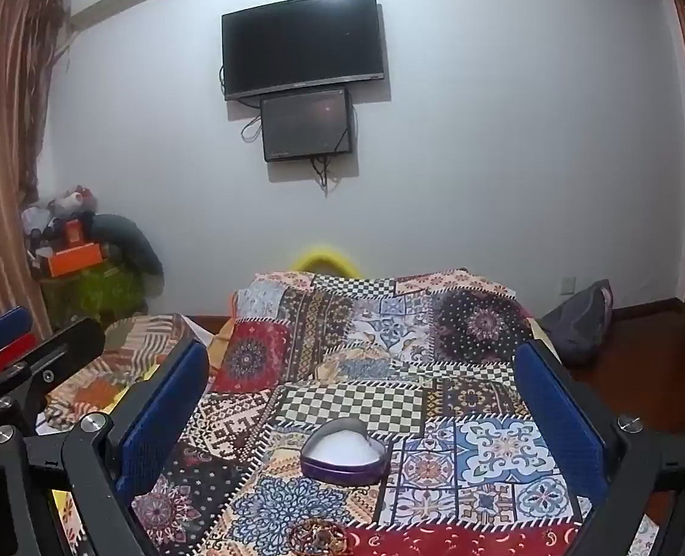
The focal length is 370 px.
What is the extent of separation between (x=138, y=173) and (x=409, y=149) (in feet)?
4.628

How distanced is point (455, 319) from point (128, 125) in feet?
6.155

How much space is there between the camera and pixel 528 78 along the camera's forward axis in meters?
1.366

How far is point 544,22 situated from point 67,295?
2664 millimetres

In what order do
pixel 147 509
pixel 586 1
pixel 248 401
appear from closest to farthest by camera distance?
pixel 147 509 → pixel 248 401 → pixel 586 1

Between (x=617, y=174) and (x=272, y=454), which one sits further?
(x=617, y=174)

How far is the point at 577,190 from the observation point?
1.499 metres

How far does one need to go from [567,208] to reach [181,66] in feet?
6.711

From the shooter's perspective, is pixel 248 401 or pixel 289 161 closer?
pixel 248 401

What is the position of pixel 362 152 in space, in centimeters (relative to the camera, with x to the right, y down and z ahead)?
(8.6, -55.4, 158.2)

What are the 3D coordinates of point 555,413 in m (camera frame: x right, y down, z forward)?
(0.061, 0.041, 0.091)

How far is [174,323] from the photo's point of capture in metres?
1.241

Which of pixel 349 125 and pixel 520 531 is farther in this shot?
pixel 349 125

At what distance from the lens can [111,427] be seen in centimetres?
7.5

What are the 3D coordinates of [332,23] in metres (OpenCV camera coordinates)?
(-0.052, -1.094, 1.345)

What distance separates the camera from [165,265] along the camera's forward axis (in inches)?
74.05

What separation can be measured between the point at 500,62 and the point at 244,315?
1.490m

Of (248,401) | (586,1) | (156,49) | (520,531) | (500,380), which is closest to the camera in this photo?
(520,531)

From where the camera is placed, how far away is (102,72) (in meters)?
1.581

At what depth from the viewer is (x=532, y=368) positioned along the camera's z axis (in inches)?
4.31

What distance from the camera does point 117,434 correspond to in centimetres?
7.4

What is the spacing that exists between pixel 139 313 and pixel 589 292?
231.1cm

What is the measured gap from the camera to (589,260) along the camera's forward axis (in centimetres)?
160.1
